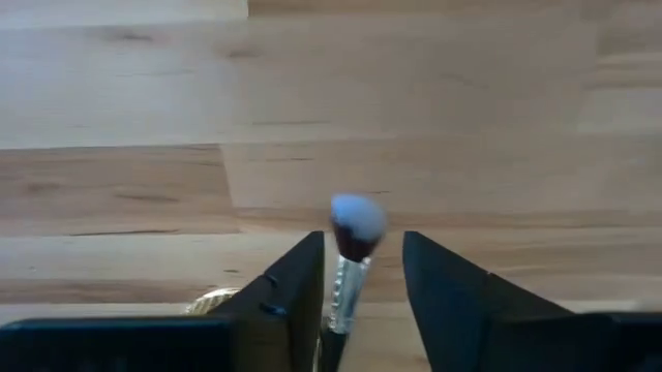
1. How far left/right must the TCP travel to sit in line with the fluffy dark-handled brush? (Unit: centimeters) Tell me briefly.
0.3 cm to the left, more or less.
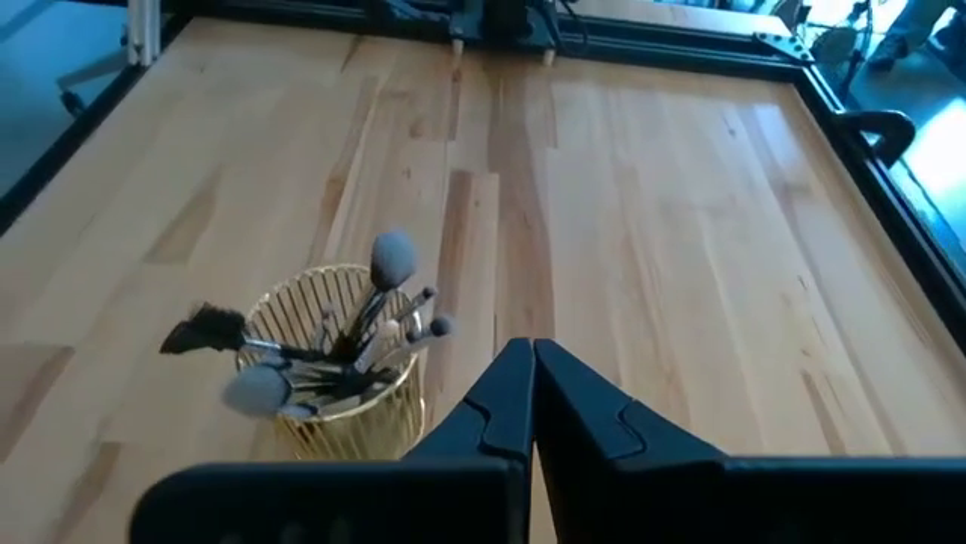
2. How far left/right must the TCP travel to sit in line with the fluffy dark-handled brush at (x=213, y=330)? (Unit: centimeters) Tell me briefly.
11.9 cm to the left, more or less.
